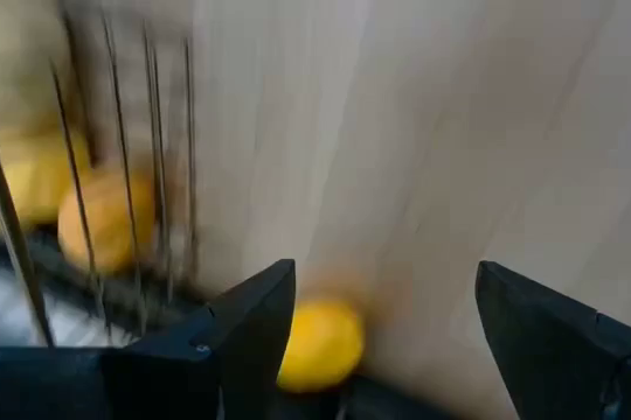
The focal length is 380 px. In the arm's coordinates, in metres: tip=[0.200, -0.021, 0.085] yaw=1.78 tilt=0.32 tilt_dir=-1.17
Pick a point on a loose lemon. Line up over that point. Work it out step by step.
Loose lemon: at (319, 343)
Where the gripper would land: (419, 178)
Gap right in the image ≈ -0.049 m
Gap up in the image ≈ -0.103 m
Image right, in the arm's axes = (cos(yaw), sin(yaw)) = (cos(1.78), sin(1.78)) = (-0.208, 0.978)
Image up, in the arm's axes = (-sin(yaw), cos(yaw)) = (-0.978, -0.208)
Move = gap right · image right + gap up · image up = -0.049 · (-0.208, 0.978) + (-0.103) · (-0.978, -0.208) = (0.111, -0.026) m
Target = tip + move = (0.200, -0.021) + (0.111, -0.026) = (0.311, -0.047) m
Distance to move = √(0.111² + (-0.026)²) = 0.114 m
Lined up already (within 0.02 m)? 0.114 ≥ 0.02, so no
